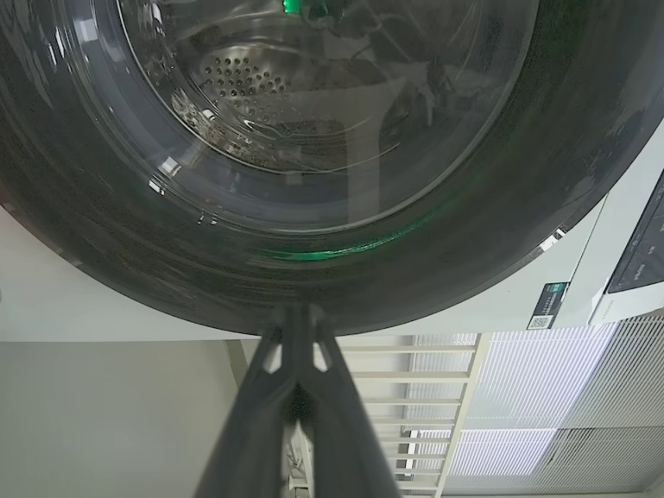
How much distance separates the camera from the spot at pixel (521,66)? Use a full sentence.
In camera coordinates, the spot at pixel (521,66) has a depth of 28.7 centimetres.
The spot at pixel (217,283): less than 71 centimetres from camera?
Yes.
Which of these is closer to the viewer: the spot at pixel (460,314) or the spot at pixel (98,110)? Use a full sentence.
Between the spot at pixel (460,314) and the spot at pixel (98,110), the one closer to the camera is the spot at pixel (98,110).
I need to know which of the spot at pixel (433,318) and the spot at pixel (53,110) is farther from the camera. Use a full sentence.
Of the spot at pixel (433,318) and the spot at pixel (53,110), the more remote from the camera is the spot at pixel (433,318).
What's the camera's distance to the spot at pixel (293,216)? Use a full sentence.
The range from the camera to the spot at pixel (293,216) is 35.6 centimetres.
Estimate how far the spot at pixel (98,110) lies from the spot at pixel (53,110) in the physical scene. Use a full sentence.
Measured point to point, the spot at pixel (53,110) and the spot at pixel (98,110) are 3.1 centimetres apart.
